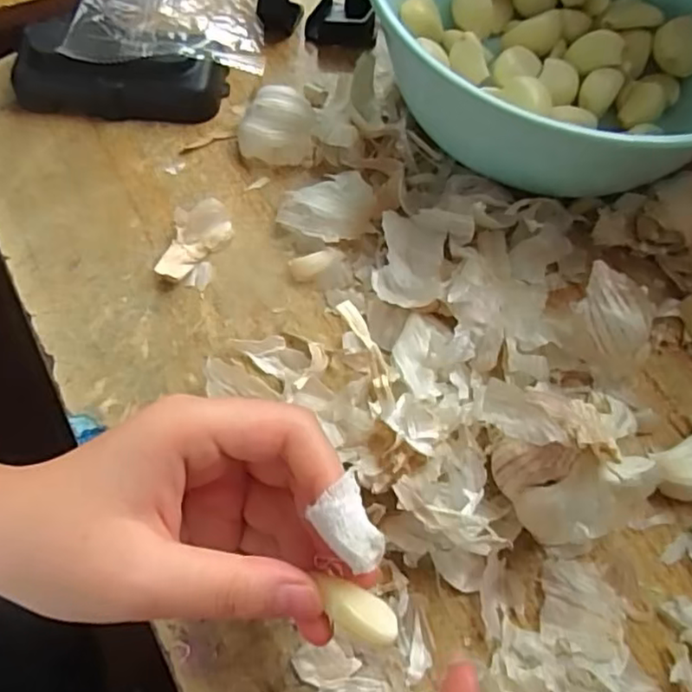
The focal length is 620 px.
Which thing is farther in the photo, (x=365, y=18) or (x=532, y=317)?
(x=365, y=18)

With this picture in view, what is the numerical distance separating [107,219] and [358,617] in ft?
0.68

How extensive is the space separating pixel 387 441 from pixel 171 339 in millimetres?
103

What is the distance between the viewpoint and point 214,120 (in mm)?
306

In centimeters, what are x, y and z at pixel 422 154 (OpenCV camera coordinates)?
(3.7, -9.3, 29.5)

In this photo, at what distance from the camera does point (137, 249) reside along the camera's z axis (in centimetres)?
28.2

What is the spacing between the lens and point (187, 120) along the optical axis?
30.7cm

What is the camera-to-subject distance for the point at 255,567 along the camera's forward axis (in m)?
0.19

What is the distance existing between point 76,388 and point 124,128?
135mm

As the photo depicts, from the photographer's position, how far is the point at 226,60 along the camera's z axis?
11.14 inches

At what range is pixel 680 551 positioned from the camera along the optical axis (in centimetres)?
24.0

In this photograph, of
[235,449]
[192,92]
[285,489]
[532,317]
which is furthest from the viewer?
[192,92]

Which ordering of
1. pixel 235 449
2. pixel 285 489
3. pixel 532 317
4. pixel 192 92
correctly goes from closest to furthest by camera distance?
pixel 235 449, pixel 285 489, pixel 532 317, pixel 192 92

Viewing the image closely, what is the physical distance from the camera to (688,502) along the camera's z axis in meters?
0.24

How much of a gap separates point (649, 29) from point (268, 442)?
27.5 centimetres

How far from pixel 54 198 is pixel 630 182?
0.27m

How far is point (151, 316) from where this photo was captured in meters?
0.27

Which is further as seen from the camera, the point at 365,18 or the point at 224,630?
the point at 365,18

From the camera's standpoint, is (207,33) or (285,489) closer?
(285,489)

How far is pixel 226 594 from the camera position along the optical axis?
0.18 meters

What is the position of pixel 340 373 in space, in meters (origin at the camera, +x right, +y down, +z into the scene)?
(-0.002, 0.011, 0.266)

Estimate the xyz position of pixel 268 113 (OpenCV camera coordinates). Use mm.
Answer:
(-36, -109, 287)
